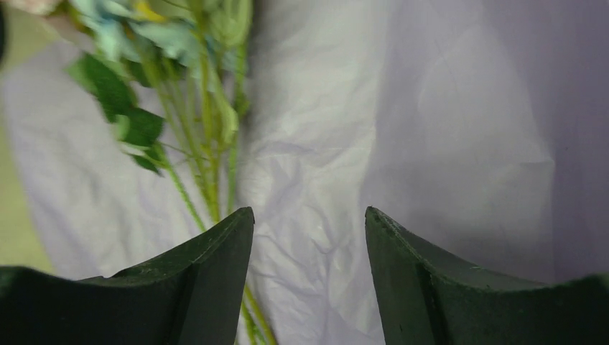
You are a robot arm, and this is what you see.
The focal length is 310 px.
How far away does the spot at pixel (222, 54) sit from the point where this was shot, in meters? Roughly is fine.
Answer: Looks like 0.23 m.
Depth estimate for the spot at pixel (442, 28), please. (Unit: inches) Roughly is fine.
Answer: The depth is 8 in.
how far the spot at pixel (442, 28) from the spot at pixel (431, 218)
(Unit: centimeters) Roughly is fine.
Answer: ~12 cm
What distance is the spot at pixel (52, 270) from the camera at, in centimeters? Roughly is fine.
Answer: It's 43 cm away.
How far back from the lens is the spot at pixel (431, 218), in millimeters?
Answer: 215 mm from the camera.
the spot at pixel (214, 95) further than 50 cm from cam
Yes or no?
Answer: No
